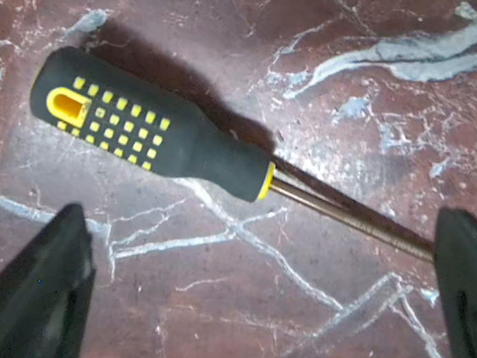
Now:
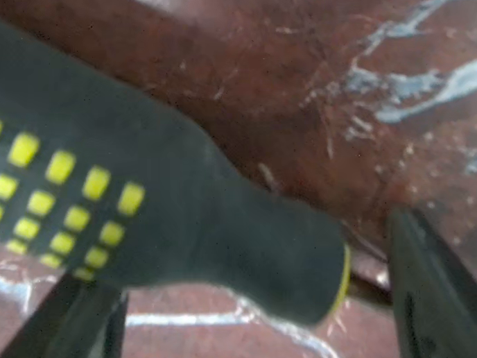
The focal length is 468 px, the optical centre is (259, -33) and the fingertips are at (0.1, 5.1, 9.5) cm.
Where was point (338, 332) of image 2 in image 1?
[284, 241]
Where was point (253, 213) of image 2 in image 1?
[222, 139]
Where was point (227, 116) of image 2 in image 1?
[212, 103]
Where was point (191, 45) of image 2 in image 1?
[194, 67]
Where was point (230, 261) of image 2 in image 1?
[211, 159]
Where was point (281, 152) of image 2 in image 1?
[240, 121]
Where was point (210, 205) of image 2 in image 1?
[199, 131]
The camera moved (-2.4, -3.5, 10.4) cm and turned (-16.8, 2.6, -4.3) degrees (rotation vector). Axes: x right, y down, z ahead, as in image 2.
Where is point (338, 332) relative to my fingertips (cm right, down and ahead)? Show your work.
Same point in image 1: (284, 241)
Lens distortion: small
With the camera's turn undone = (284, 241) rotated by (16.8, -2.6, 4.3) degrees = (248, 80)
Disparity in y = 80 - 332 = -252 px
Pixels from centre = 80 - (-33) = 113 px
Depth = (focal length * move down - pixels from centre * move ahead) / disparity = (468 * (-3.5) - 113 * 10.4) / (-252) = (-1638 - 1175.2) / (-252) = -2813.2 / (-252) = 11.2 cm
Right of the camera: about 1.9 cm
Down from the camera: about 8.2 cm
Offset = (right, down, depth) - fingertips = (1.9, 8.2, 11.2) - (0.1, 5.1, 9.5) = (1.8, 3.1, 1.7) cm
Would closing now pinch that exact spot? no
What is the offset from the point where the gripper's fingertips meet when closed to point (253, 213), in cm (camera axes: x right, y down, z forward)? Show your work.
Same point in image 1: (222, 139)
Lens distortion: small
With the camera's turn undone = (222, 139) rotated by (16.8, -2.6, 4.3) degrees = (196, -9)
Disparity in y = -9 - 213 = -222 px
Pixels from centre = -9 - (-33) = 24 px
Depth = (focal length * move down - pixels from centre * move ahead) / disparity = (468 * (-3.5) - 24 * 10.4) / (-222) = (-1638 - 249.6) / (-222) = -1887.6 / (-222) = 8.5 cm
Right of the camera: about -0.1 cm
Down from the camera: about 4.2 cm
Offset = (right, down, depth) - fingertips = (-0.1, 4.2, 8.5) - (0.1, 5.1, 9.5) = (-0.2, -0.9, -1.0) cm
Would closing now pinch that exact spot? maybe
